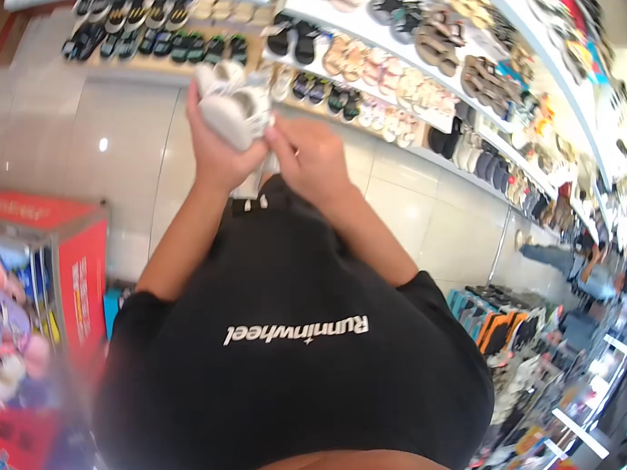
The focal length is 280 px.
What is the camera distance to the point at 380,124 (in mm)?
1416

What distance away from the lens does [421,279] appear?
0.429m

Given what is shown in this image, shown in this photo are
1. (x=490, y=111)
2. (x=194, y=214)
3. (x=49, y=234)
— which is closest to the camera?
(x=194, y=214)

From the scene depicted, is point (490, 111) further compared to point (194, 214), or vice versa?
point (490, 111)

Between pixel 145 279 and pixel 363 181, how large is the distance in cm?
156.3

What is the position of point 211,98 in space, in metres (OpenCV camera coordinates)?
(-0.112, -0.157, 0.277)

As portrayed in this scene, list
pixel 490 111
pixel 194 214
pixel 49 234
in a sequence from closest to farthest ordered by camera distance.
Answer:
1. pixel 194 214
2. pixel 49 234
3. pixel 490 111

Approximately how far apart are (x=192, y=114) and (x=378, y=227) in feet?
0.945

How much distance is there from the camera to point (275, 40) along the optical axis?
0.882 m

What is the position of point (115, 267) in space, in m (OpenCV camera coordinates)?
(-1.189, 0.202, 1.373)

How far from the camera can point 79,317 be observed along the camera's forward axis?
826mm

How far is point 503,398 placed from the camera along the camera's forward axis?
1700 millimetres

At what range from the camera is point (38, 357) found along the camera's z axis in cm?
51.2

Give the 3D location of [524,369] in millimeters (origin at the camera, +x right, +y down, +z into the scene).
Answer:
(1937, 1163, 1725)

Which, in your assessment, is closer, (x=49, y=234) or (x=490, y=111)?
(x=49, y=234)

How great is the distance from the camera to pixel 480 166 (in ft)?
5.184

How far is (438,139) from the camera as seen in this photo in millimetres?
1404

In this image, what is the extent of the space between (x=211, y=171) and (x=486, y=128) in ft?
4.527

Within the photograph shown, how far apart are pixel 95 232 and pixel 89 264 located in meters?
0.150

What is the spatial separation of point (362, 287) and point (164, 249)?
0.911ft

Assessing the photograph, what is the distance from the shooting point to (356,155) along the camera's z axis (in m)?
1.628

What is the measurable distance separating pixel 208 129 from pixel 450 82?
0.826 metres
